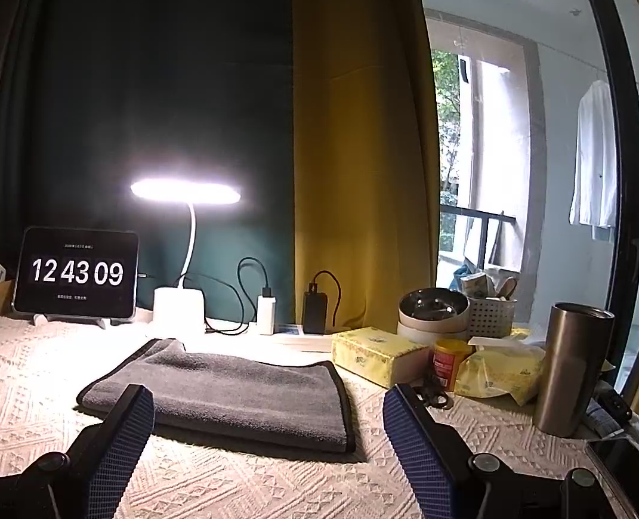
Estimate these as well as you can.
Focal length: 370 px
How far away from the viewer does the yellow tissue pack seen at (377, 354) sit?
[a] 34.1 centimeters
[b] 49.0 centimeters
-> b
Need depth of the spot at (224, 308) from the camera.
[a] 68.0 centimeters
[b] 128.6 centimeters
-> a
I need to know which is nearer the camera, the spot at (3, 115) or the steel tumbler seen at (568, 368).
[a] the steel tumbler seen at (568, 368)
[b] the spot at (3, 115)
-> a
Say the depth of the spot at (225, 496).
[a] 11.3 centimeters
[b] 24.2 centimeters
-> b
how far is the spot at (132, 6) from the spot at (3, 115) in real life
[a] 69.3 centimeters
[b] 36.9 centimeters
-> b
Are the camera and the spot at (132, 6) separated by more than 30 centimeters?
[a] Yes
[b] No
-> a
